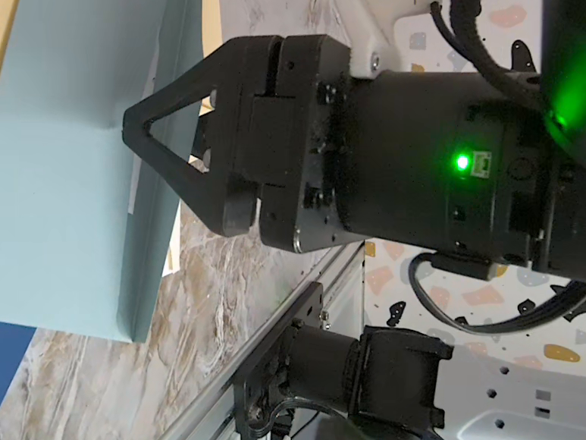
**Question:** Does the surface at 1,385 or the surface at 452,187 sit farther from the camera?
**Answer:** The surface at 1,385

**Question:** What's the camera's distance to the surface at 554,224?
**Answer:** 16.3 cm

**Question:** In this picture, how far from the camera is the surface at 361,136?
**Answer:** 18.3 cm

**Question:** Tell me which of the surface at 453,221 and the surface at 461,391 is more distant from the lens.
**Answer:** The surface at 461,391

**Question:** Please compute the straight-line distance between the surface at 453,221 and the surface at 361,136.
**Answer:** 3.5 cm

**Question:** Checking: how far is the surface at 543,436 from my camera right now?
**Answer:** 42.5 cm

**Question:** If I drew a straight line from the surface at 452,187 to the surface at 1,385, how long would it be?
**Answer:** 19.4 cm

